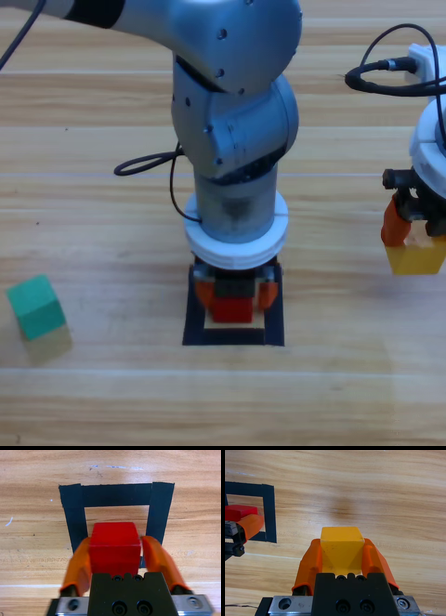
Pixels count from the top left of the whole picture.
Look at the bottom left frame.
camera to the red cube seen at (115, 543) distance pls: 4.1 inches
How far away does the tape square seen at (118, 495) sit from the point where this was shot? 4.9 inches
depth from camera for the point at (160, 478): 4.6 inches
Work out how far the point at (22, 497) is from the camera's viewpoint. 4.9 inches
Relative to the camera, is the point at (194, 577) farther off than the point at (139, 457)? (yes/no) Yes
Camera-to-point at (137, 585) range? 2.8 inches
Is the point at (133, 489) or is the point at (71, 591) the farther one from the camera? The point at (133, 489)
